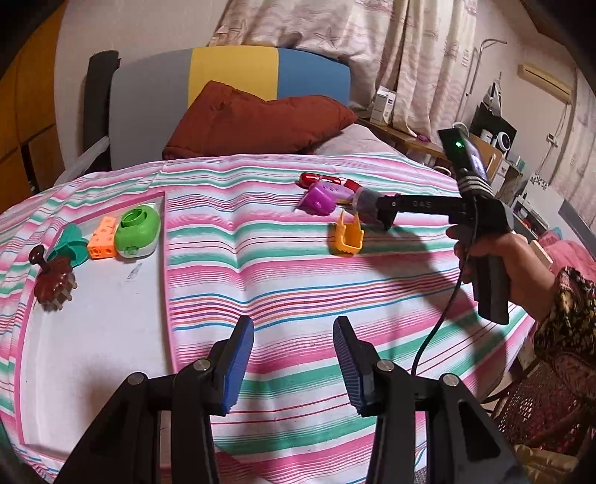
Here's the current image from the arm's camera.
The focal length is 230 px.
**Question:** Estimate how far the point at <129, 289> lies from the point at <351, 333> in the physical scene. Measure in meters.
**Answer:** 0.203 metres

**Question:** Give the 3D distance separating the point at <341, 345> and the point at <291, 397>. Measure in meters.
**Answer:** 0.077 metres

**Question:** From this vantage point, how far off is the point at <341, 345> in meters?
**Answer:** 0.101 metres

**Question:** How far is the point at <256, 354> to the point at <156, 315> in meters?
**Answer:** 0.092 metres

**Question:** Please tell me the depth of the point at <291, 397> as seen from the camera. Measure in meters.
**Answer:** 0.144 metres

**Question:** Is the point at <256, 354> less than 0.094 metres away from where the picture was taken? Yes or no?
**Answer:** no

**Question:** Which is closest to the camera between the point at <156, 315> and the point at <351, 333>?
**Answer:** the point at <351, 333>

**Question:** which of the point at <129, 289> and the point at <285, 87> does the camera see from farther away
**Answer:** the point at <285, 87>

